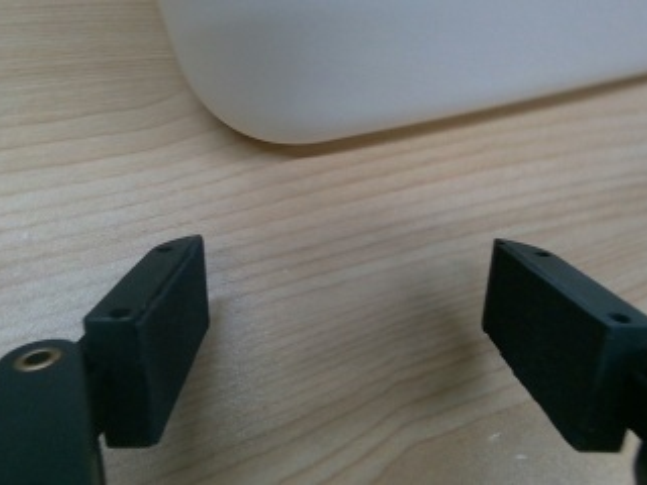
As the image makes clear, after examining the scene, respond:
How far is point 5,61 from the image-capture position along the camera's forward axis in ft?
0.46

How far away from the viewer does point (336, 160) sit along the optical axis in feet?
0.45

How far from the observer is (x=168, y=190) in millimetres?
123

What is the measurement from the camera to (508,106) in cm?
15.9

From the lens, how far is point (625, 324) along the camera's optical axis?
0.213ft

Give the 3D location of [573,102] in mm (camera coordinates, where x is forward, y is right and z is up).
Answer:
(164, 92, 52)

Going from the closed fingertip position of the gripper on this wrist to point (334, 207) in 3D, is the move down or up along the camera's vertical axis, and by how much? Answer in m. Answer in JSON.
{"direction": "up", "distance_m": 0.018}

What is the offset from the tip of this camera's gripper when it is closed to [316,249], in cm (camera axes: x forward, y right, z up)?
(0.7, -0.7, 0.6)

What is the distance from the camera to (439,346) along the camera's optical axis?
11.1cm

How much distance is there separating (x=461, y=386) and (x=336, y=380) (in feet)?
0.10

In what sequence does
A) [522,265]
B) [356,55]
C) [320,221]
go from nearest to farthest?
[522,265], [356,55], [320,221]

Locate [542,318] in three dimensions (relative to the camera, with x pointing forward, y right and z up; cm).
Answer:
(7.9, 3.9, -1.3)

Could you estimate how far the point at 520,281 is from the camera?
0.278 ft

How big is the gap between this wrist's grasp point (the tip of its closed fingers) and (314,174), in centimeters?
3.5

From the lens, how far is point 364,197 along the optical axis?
0.430 feet

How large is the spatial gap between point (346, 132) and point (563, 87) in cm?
8.0

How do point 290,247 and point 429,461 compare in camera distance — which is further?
point 290,247

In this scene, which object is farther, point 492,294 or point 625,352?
point 492,294

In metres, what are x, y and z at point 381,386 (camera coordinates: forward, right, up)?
(0.105, 0.014, -0.034)

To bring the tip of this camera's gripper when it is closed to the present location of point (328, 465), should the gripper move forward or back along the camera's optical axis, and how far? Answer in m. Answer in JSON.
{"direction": "back", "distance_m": 0.019}

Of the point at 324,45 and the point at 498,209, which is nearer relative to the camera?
the point at 324,45

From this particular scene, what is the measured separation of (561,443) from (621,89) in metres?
0.14

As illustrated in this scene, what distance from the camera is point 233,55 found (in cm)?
10.4

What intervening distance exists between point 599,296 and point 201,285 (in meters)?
0.07

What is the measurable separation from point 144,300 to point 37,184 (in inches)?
3.11

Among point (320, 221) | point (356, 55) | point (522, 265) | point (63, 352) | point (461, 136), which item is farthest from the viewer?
point (461, 136)

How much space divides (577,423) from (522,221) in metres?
0.07
